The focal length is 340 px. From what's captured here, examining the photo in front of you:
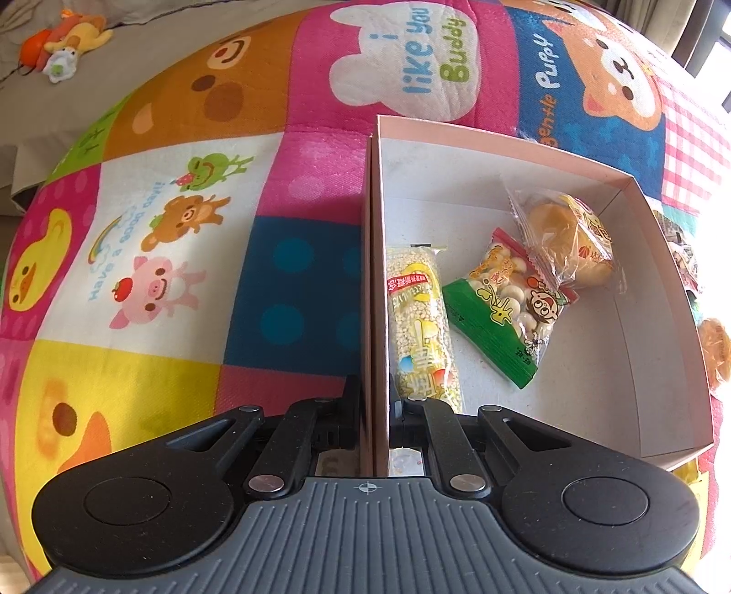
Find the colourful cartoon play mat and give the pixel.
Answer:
(182,256)

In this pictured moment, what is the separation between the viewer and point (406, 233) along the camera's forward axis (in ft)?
0.650

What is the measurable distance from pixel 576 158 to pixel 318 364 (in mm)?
198

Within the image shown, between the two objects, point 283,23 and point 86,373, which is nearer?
point 86,373

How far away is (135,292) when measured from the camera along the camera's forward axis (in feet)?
0.584

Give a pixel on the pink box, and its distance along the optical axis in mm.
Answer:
[629, 221], 186 mm

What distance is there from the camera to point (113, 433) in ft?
0.456

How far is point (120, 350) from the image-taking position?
160 millimetres

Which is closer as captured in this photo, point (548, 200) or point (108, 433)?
point (108, 433)

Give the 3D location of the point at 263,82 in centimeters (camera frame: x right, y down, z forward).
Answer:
(-8.5, -18.1, 22.8)

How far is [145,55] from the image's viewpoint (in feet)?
0.811

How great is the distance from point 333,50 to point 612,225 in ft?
0.844

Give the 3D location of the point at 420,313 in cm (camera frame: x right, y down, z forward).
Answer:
(2.2, 0.4, 14.6)

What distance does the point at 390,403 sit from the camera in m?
0.102

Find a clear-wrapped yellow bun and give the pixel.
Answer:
[566, 237]

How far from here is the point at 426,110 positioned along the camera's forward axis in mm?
237

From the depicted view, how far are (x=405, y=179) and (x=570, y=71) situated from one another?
21.6 cm

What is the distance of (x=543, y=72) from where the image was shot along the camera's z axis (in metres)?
0.222

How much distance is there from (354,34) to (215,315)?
0.804 feet

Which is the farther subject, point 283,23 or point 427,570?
point 283,23
